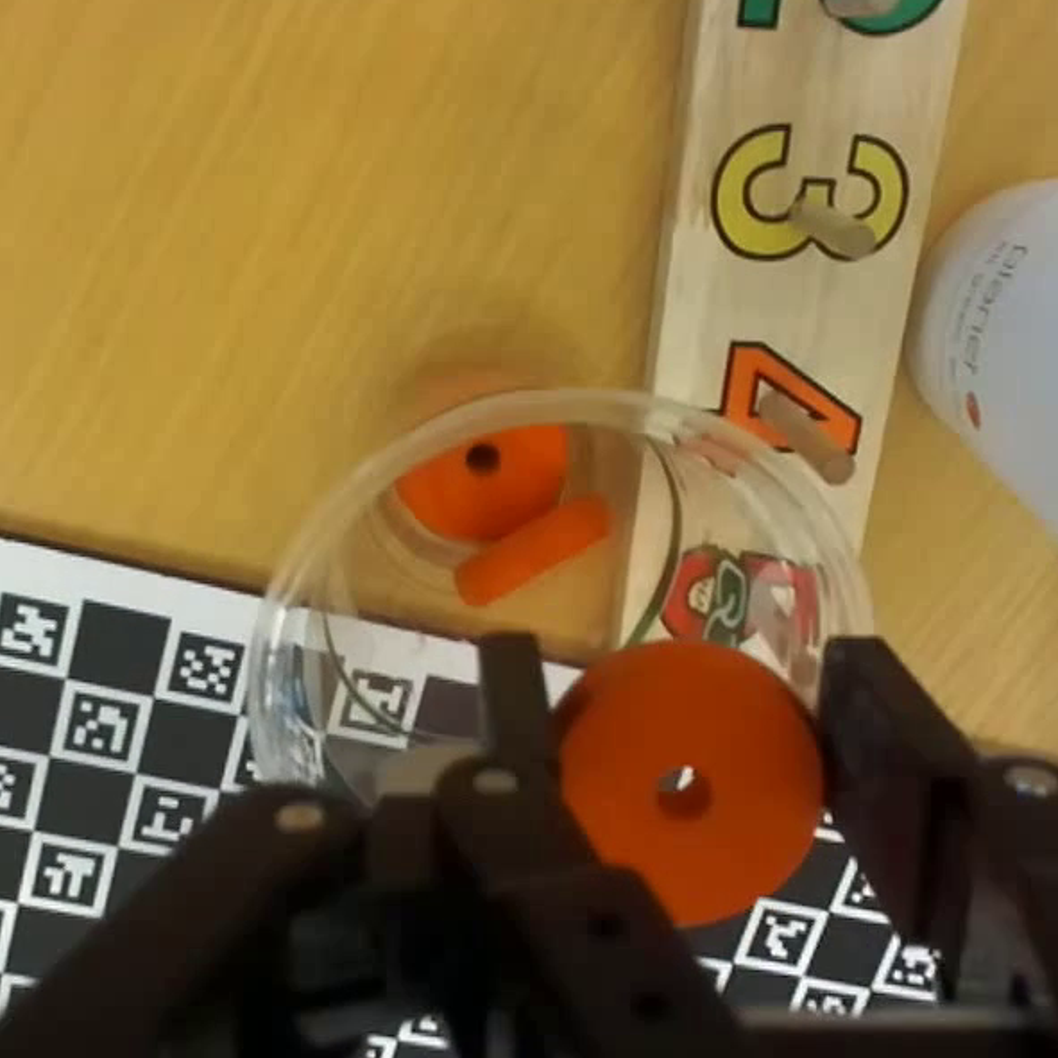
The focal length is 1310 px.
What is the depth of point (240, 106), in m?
0.264
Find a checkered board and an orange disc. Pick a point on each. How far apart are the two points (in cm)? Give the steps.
Checkered board: at (81, 754), depth ≈ 30.3 cm
Orange disc: at (695, 777), depth ≈ 16.9 cm
Difference in the image plane ≈ 11.8 cm
Depth difference = 30.3 − 16.9 = 13.4 cm
Total distance = √(difference in the image plane² + depth difference²) = √(11.8² + 13.4²) = 17.9 cm
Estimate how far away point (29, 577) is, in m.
0.289
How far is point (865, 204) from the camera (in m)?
0.271
